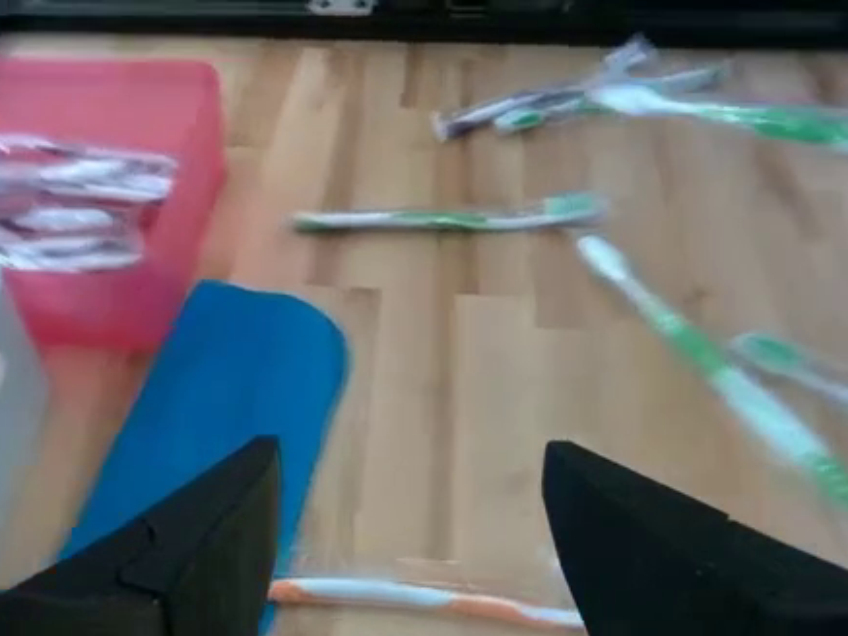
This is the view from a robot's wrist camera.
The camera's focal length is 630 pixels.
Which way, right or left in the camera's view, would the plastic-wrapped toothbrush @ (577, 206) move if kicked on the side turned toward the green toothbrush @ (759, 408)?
left
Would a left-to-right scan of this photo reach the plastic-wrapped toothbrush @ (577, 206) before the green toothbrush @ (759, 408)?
yes
